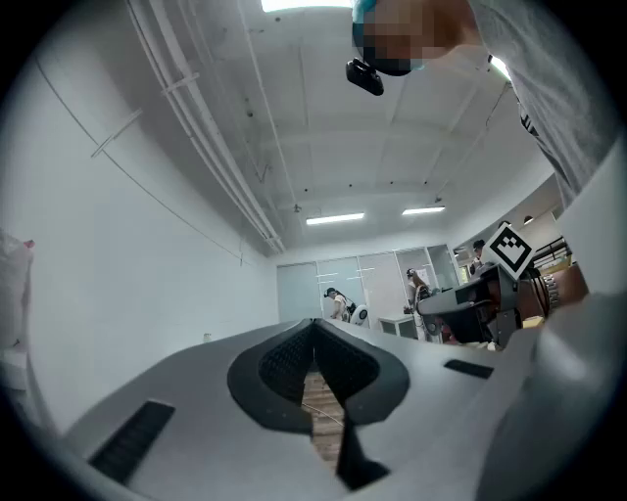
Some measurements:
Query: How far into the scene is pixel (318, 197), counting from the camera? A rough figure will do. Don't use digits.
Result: Three hundred thirty-seven centimetres.
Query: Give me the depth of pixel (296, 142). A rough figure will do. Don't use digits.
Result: Two hundred twenty-two centimetres.
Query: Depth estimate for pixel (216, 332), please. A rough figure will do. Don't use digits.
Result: One hundred fifty-six centimetres.
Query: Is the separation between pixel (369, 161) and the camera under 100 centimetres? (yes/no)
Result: No.
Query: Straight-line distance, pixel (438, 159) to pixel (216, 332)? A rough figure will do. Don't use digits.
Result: Five hundred thirty-seven centimetres.
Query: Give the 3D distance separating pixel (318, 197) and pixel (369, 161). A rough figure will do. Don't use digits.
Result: One hundred thirty-seven centimetres.
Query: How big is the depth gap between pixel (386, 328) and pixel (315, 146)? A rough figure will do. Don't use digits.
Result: Seventy-five centimetres.
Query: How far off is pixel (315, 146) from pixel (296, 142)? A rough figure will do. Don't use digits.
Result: Thirty-seven centimetres.
